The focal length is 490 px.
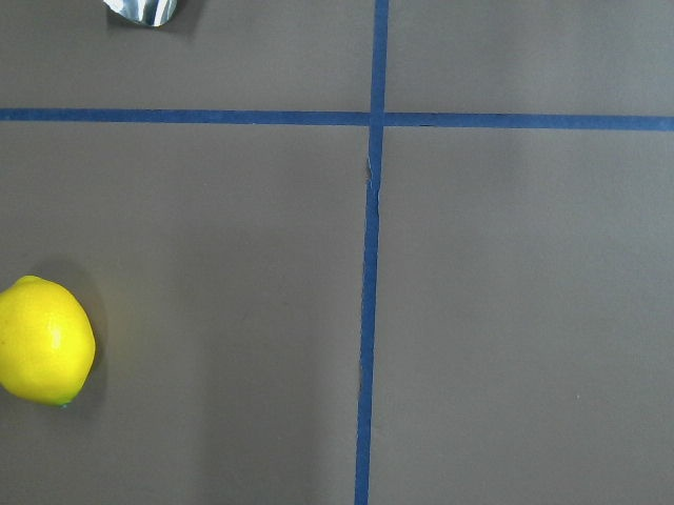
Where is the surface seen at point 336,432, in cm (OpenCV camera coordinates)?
(-0.1, 13.4, 35.8)

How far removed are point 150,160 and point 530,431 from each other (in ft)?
1.13

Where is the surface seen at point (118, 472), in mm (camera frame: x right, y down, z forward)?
(-168, 170, 372)

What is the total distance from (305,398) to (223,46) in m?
0.27

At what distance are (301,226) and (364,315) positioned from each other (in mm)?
80

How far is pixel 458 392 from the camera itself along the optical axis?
352 millimetres

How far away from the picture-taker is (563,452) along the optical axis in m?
0.35

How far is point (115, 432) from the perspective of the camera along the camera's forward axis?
0.37m

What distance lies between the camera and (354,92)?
357 millimetres

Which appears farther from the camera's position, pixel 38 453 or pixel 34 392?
pixel 38 453

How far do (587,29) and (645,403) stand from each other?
0.27m

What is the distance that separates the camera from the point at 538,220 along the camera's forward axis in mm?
347

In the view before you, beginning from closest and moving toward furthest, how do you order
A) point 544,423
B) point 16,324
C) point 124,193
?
point 16,324
point 544,423
point 124,193

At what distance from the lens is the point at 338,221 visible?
35.8 cm

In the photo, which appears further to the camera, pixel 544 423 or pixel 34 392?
pixel 544 423

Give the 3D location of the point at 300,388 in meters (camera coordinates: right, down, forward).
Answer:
(-0.028, 0.102, 0.361)

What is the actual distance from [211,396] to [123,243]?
0.13m

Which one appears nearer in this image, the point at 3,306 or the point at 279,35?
the point at 3,306

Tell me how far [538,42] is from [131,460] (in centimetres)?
43.2

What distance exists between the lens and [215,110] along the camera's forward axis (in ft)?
1.20

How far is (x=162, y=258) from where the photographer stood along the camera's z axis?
370mm

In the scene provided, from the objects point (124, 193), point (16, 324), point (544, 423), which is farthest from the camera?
point (124, 193)

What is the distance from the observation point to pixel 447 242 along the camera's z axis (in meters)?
0.35
